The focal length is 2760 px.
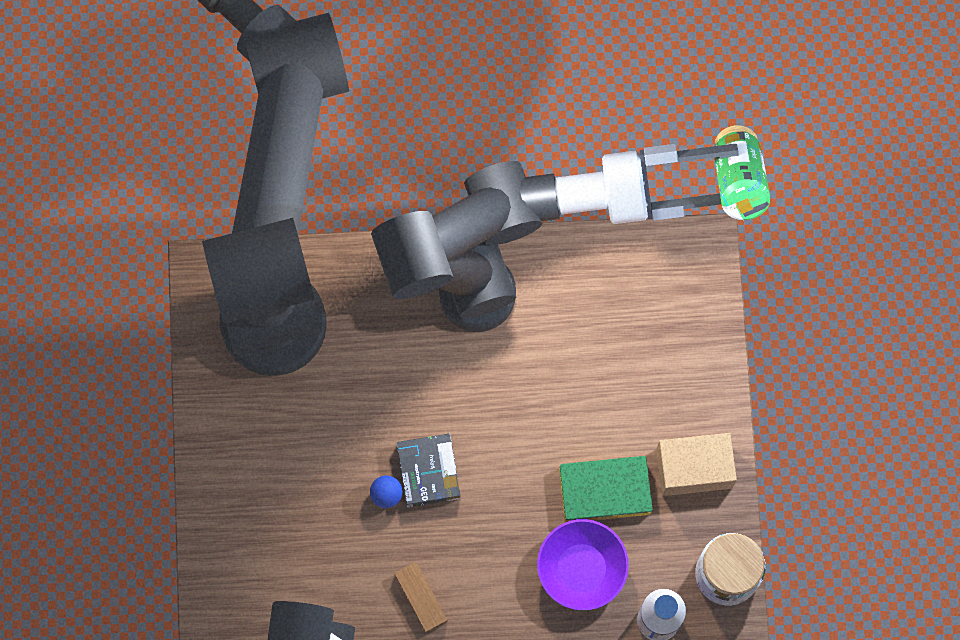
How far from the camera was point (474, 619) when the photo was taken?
11.812ft

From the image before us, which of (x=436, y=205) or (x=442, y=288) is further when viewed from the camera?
(x=436, y=205)

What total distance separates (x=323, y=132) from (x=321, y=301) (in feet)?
2.64

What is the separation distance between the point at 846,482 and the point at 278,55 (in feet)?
4.12

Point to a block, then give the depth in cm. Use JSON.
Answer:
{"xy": [420, 597], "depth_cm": 359.0}

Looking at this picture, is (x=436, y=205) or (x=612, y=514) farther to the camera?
(x=436, y=205)

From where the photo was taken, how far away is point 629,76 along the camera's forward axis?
4.44m

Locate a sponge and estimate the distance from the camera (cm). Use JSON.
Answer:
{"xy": [605, 489], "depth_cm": 361.0}

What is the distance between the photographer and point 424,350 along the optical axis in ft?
12.08

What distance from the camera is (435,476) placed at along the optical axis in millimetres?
3617

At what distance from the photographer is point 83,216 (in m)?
4.38

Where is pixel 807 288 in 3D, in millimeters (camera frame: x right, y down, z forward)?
(519, -50, 4365)

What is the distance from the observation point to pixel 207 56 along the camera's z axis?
4448 mm

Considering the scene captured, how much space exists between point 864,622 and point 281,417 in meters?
1.09

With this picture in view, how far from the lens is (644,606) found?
3.50m

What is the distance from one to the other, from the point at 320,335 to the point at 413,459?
207 mm

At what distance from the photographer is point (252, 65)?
11.684ft

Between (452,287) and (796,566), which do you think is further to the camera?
(796,566)

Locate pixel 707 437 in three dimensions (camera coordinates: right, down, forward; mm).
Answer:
(296, 153, 3593)
